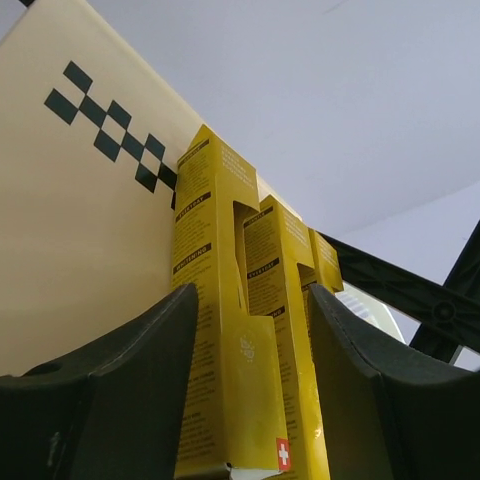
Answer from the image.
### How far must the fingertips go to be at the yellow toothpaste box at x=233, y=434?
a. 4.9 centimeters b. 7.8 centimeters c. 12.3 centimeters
a.

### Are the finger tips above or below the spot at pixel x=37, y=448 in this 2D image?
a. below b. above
b.

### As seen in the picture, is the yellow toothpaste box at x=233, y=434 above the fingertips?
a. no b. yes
a.

